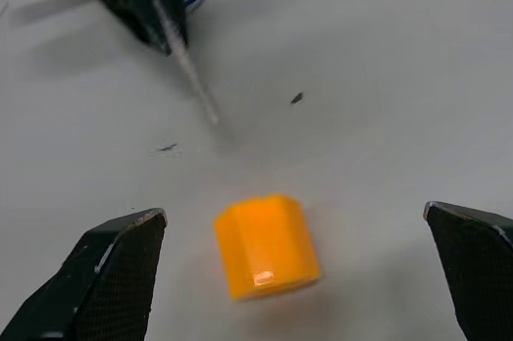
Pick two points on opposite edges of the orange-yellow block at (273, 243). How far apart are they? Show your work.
Real size ≈ 3.1 cm
Edges: (222, 256), (310, 234)
Apparent size = sqrt((310 - 222)^2 + (256 - 234)^2) = 91 px
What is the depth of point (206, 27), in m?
0.181
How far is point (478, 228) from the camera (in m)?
0.077
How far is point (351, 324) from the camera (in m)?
0.126
